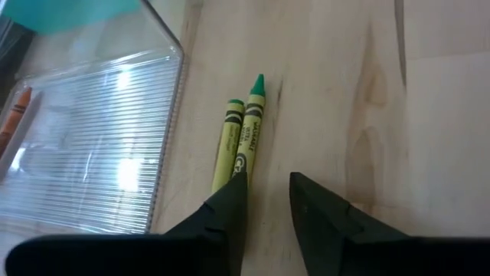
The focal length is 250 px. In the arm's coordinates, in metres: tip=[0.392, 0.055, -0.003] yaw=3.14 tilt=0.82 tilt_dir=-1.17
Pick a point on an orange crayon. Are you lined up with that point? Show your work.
Orange crayon: at (17, 110)
Spot straight below the gripper: (273, 185)
Offset right in the image ≈ -0.241 m
Offset up in the image ≈ 0.089 m
Image right, in the arm's axes = (cos(yaw), sin(yaw)) = (cos(3.14), sin(3.14)) = (-1.000, 0.002)
Image up, in the arm's axes = (-sin(yaw), cos(yaw)) = (-0.002, -1.000)
Move = offset right * image right + offset up * image up = -0.241 * (-1.000, 0.002) + 0.089 * (-0.002, -1.000) = (0.241, -0.089) m
Goal = tip + move = (0.392, 0.055) + (0.241, -0.089) = (0.633, -0.034) m
Distance to move = sqrt(0.241^2 + (-0.089)^2) = 0.257 m
Lined up (within 0.02 m)? 0.257 >= 0.02, so no
